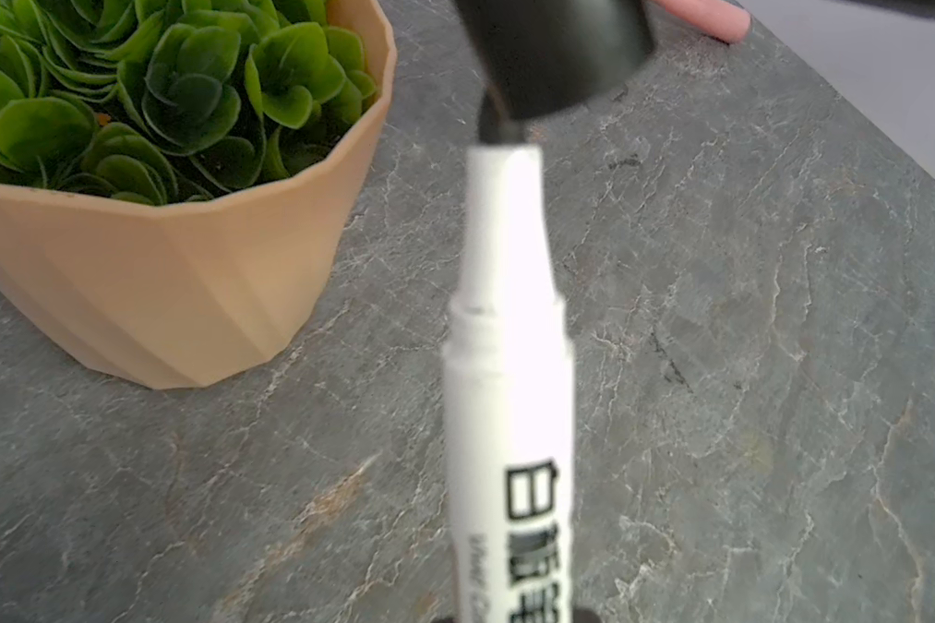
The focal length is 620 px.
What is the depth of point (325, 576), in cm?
22.5
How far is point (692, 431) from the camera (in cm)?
30.8
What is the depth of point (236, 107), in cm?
17.1
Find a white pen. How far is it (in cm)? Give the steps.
Location: (509, 353)
Edge pixels: (448, 481), (572, 481)
Span in the image = 572 − 448 = 124 px
Physical span ≈ 1.2 cm
Depth = focal length × physical span ÷ span in the image = 620 × 1.2 ÷ 124 = 6.0 cm
